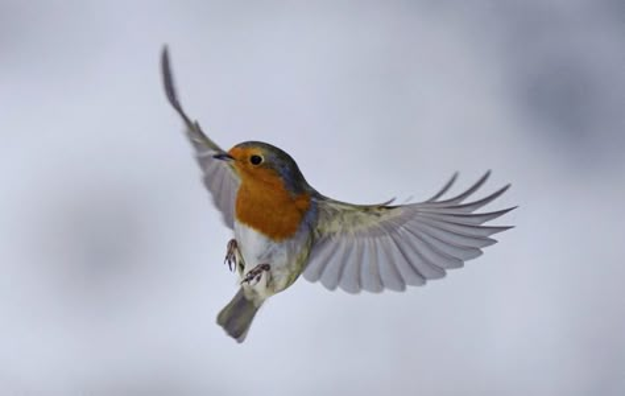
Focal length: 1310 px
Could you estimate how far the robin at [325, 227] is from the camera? 0.587 m.
